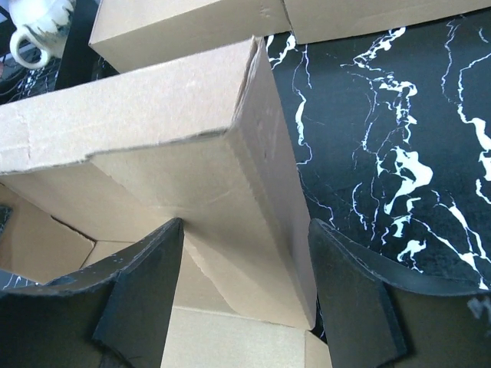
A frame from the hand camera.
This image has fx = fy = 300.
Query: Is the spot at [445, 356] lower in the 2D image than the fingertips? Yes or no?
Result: yes
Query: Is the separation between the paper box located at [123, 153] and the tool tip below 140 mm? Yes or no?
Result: yes
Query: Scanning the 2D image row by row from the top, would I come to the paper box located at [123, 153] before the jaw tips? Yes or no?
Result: yes
